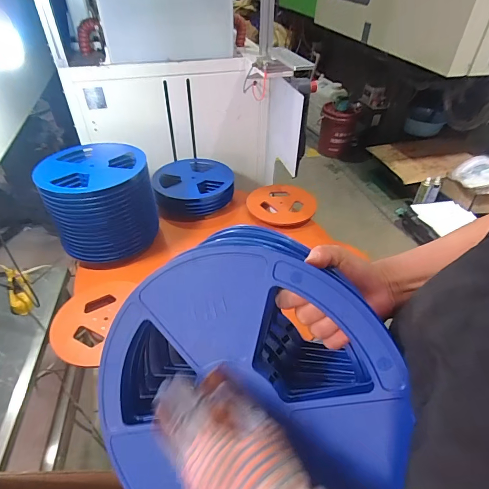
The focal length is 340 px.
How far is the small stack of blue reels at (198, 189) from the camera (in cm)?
129.8
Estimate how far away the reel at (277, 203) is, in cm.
127.4
